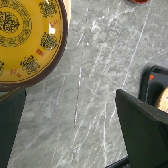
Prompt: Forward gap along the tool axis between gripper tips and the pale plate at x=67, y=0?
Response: 14 centimeters

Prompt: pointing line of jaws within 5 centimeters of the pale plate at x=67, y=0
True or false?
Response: true

